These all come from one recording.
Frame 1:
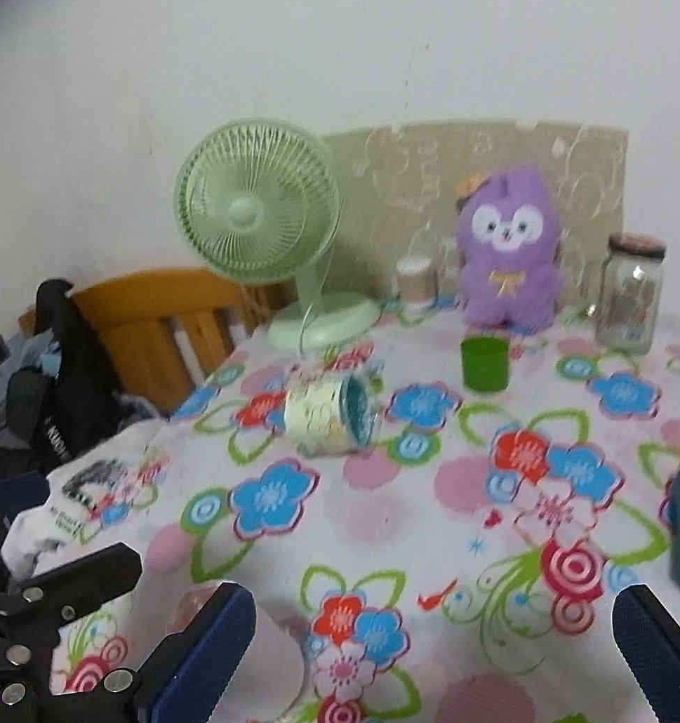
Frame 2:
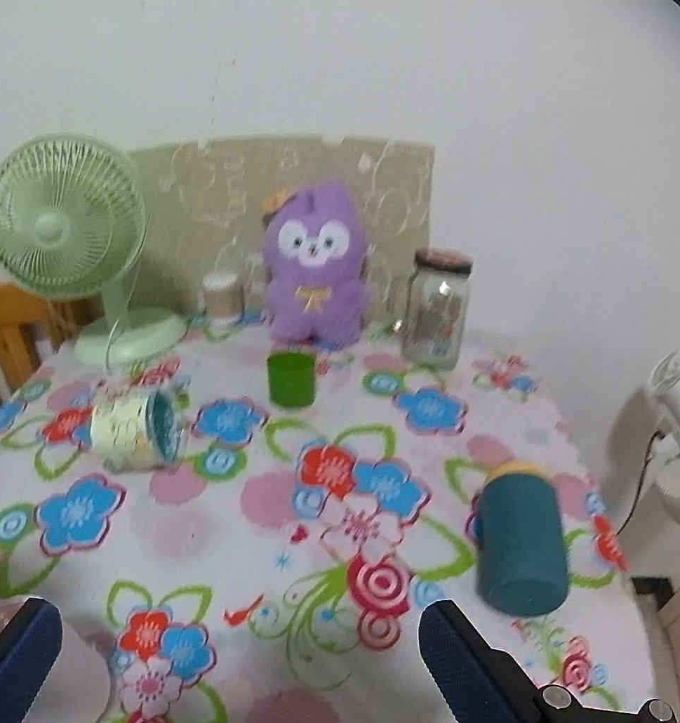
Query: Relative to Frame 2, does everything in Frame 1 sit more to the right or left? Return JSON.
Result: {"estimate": "right"}
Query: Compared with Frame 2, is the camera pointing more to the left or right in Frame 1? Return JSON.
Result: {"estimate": "left"}
